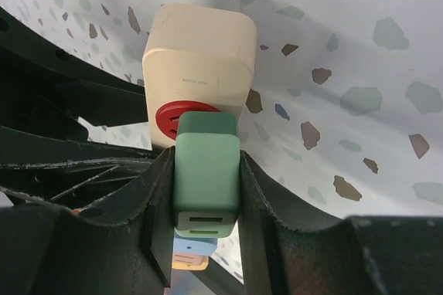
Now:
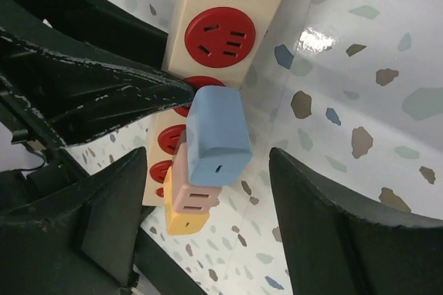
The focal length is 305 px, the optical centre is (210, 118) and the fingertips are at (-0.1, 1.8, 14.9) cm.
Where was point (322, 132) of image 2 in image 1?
[274, 125]
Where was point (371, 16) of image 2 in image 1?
[298, 17]
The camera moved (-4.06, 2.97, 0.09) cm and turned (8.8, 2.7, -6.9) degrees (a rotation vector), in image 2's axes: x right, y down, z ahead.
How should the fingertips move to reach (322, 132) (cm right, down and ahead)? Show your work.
In image 1: (274, 125)
Lens distortion: small
With the camera's turn undone = (274, 125) rotated by (-8.8, -2.7, 6.9) degrees = (256, 179)
Parallax in x = 256 - 322 = -66 px
Pixels from centre = 256 - 210 = 46 px
Depth = (focal length × move right - pixels from centre × move ahead) / parallax = (305 × (-4.06) - 46 × 0.09) / (-66) = (-1238.3 - 4.14) / (-66) = -1242.44 / (-66) = 18.8 cm
Right of the camera = (x - centre x) × depth / focal length = (322 - 210) × 18.8 / 305 = 6.9 cm
Down from the camera = (y - centre y) × depth / focal length = (132 - 118) × 18.8 / 305 = 0.9 cm
Offset = (right, down, depth) - fingertips = (6.9, 0.9, 18.8) - (-0.1, 1.8, 14.9) = (7.0, -0.9, 3.9) cm
Would closing now pinch that exact spot? no
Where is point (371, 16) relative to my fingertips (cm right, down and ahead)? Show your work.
In image 1: (298, 17)
Lens distortion: small
With the camera's turn undone = (298, 17) rotated by (-8.8, -2.7, 6.9) degrees = (288, 77)
Parallax in x = 288 - 371 = -83 px
Pixels from centre = 288 - 210 = 78 px
Depth = (focal length × move right - pixels from centre × move ahead) / parallax = (305 × (-4.06) - 78 × 0.09) / (-83) = (-1238.3 - 7.02) / (-83) = -1245.32 / (-83) = 15.0 cm
Right of the camera = (x - centre x) × depth / focal length = (371 - 210) × 15.0 / 305 = 7.9 cm
Down from the camera = (y - centre y) × depth / focal length = (16 - 118) × 15.0 / 305 = -5.0 cm
Offset = (right, down, depth) - fingertips = (7.9, -5.0, 15.0) - (-0.1, 1.8, 14.9) = (8.0, -6.8, 0.1) cm
Would closing now pinch that exact spot? no
